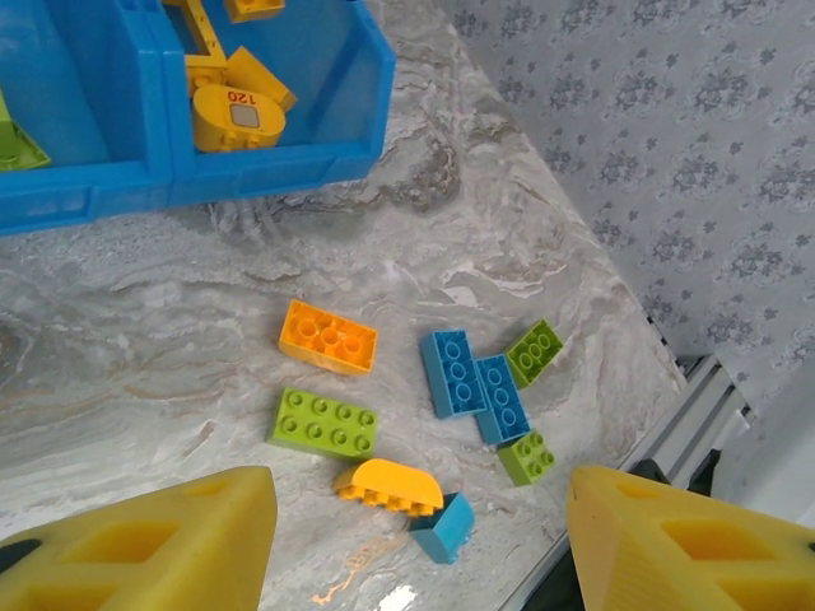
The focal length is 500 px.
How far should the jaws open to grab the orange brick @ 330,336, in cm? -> 3.6 centimetres
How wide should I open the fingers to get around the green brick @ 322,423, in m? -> 0.035 metres
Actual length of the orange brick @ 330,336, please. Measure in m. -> 0.065 metres
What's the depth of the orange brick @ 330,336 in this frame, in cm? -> 33.5 centimetres
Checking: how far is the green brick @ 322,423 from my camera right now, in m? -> 0.307 metres
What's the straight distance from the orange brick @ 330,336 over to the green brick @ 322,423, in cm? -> 5.9 centimetres
